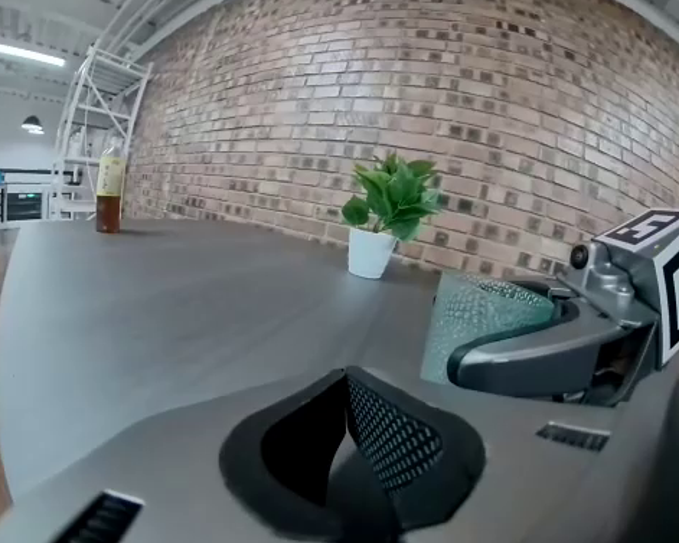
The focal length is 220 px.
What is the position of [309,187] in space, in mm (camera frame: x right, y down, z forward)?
(-117, -318, 791)

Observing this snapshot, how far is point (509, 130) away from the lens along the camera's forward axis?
50.7 centimetres

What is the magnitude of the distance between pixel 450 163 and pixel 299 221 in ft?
1.915

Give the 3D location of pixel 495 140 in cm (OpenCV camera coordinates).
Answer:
(50.0, -41.8, 53.3)

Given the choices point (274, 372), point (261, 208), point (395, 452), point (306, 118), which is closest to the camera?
point (395, 452)

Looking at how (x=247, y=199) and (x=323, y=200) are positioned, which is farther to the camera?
(x=247, y=199)

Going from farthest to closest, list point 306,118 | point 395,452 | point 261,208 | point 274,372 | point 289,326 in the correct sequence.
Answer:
point 261,208, point 306,118, point 289,326, point 274,372, point 395,452

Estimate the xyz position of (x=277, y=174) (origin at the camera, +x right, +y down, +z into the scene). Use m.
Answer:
(-0.258, -0.395, 0.832)

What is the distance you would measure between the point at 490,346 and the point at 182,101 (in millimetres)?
1824

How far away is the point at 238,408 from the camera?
0.119 meters

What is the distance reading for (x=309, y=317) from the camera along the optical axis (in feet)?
0.828

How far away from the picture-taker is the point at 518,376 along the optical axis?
76 millimetres

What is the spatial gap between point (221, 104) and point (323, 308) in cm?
126.2

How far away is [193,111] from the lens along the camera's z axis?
97.1cm

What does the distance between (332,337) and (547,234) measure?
761 mm

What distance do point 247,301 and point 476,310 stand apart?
239 millimetres

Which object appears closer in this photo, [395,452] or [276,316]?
[395,452]

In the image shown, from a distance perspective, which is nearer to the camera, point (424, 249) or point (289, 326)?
point (289, 326)

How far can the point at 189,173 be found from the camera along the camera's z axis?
3.398ft

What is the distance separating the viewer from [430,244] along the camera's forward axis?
2.215 ft

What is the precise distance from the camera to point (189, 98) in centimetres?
97.5

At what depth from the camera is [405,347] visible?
227 millimetres

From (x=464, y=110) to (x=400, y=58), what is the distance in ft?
1.052
